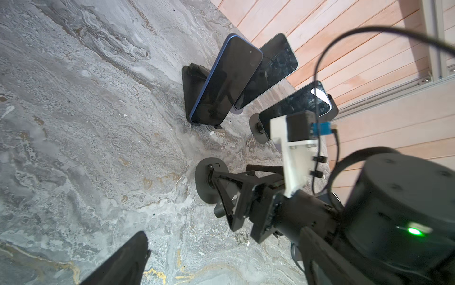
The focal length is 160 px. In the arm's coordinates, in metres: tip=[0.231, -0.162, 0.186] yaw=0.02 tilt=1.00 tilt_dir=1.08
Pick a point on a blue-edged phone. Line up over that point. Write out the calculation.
Blue-edged phone: pixel (226, 81)
Going straight down, the gripper lands at: (144, 224)
Offset right in the image ≈ 0.066 m
Offset up in the image ≈ 0.196 m
Image right, in the arm's axes = (cos(yaw), sin(yaw)) = (cos(0.02), sin(0.02)) = (1.000, 0.020)
Image up, in the arm's axes = (-sin(yaw), cos(yaw)) = (-0.020, 1.000)
Move = offset right × image right + offset up × image up = 0.066 × (1.000, 0.020) + 0.196 × (-0.020, 1.000) = (0.062, 0.197) m
Target = tip + move = (0.231, -0.162) + (0.062, 0.197) = (0.293, 0.035) m
Length of the move = √(0.062² + 0.197²) = 0.207 m
Already lined up (within 0.02 m)? 0.207 ≥ 0.02, so no
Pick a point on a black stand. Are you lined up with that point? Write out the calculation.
Black stand: pixel (191, 88)
Going straight down, the gripper lands at: (144, 224)
Offset right in the image ≈ 0.049 m
Offset up in the image ≈ 0.235 m
Image right, in the arm's axes = (cos(yaw), sin(yaw)) = (cos(0.02), sin(0.02)) = (1.000, 0.020)
Image up, in the arm's axes = (-sin(yaw), cos(yaw)) = (-0.020, 1.000)
Move = offset right × image right + offset up × image up = 0.049 × (1.000, 0.020) + 0.235 × (-0.020, 1.000) = (0.044, 0.236) m
Target = tip + move = (0.231, -0.162) + (0.044, 0.236) = (0.275, 0.074) m
Length of the move = √(0.044² + 0.236²) = 0.240 m
Lined up (within 0.02 m)? 0.240 ≥ 0.02, so no
